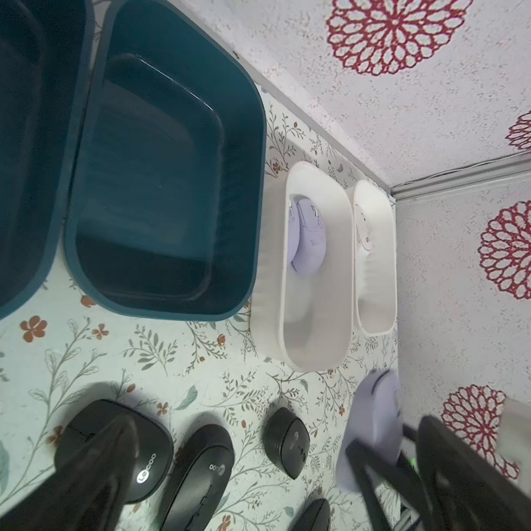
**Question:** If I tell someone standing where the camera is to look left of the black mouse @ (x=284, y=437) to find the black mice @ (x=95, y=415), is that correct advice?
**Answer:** yes

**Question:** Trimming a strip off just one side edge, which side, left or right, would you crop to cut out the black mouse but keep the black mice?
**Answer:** right

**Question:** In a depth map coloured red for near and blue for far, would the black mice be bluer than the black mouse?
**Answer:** no

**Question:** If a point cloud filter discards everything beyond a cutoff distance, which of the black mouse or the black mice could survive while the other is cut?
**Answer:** the black mice

